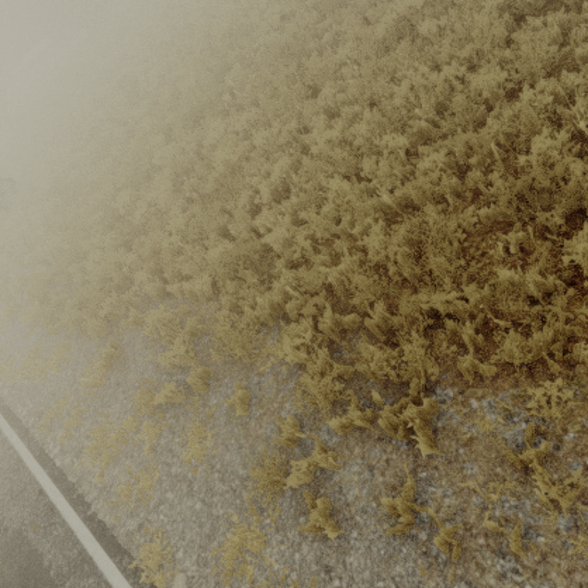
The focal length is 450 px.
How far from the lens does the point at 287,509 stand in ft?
16.6

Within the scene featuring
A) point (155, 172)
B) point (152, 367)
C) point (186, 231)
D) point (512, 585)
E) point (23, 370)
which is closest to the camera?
point (512, 585)

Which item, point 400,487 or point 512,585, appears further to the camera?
point 400,487

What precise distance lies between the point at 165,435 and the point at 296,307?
2723mm

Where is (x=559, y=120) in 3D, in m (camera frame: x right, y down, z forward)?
(3.18, -2.11, 5.42)

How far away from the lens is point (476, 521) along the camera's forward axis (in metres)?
4.01

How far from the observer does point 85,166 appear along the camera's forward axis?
14.9m

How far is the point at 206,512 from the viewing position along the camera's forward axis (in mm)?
5670

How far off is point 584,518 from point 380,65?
22.0 ft

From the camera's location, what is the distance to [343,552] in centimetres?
452

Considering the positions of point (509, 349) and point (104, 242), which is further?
point (104, 242)

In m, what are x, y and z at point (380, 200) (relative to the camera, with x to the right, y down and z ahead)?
(1.18, -1.31, 6.18)

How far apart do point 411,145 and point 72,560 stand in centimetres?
756

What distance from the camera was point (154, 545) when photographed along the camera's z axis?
5740mm

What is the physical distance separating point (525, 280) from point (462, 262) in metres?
0.61

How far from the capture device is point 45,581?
21.3 ft

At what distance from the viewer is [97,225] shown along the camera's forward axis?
37.2 feet

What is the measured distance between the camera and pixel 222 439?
603cm

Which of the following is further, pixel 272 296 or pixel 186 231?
pixel 186 231

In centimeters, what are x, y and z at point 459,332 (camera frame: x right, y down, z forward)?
(172, 38, 485)

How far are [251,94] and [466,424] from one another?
8462mm

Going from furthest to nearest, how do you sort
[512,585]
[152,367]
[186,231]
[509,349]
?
[186,231] → [152,367] → [509,349] → [512,585]

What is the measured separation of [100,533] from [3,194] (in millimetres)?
17136
